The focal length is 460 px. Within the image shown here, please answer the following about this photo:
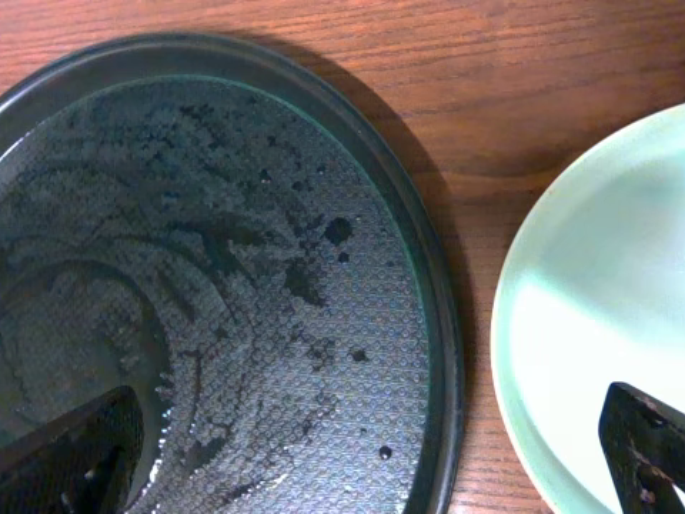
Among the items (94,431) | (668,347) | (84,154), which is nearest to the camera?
(94,431)

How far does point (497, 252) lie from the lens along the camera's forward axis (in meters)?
0.210

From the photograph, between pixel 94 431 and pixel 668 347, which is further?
pixel 668 347

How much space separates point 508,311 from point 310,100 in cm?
14.1

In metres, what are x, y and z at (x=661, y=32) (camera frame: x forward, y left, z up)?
(0.201, -0.144, 0.102)

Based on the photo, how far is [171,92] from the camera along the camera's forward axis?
27.3 cm

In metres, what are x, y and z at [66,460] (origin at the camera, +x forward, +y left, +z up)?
(0.075, 0.044, -0.032)

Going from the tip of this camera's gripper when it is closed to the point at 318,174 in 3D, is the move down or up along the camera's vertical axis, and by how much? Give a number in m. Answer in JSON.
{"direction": "up", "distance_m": 0.077}

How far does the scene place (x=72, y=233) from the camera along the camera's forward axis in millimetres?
284

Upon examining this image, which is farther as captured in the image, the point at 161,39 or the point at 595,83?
the point at 161,39

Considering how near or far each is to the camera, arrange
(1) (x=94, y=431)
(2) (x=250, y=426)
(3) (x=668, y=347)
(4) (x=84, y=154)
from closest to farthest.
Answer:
(1) (x=94, y=431)
(3) (x=668, y=347)
(2) (x=250, y=426)
(4) (x=84, y=154)

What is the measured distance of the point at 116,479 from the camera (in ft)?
0.289

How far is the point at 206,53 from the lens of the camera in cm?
25.6

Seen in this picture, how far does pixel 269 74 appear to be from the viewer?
0.245 meters

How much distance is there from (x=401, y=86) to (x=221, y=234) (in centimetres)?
12.3

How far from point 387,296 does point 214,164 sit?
0.122 meters

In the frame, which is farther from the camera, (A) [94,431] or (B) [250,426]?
(B) [250,426]

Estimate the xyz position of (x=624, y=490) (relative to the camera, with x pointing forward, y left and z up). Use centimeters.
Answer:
(8.5, -5.4, -4.5)

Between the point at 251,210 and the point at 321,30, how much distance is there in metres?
0.107

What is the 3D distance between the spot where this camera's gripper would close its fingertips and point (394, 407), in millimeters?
122

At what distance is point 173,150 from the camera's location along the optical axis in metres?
0.269

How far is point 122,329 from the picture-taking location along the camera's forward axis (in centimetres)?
26.4

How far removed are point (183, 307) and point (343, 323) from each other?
0.091 metres

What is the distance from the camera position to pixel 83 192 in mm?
285

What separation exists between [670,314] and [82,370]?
29.6cm

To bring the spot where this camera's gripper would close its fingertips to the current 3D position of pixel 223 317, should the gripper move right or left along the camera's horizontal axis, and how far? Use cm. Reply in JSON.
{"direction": "left", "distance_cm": 6.6}

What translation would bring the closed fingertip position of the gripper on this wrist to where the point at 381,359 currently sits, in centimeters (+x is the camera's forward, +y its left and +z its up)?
(12.1, -1.4, -1.3)
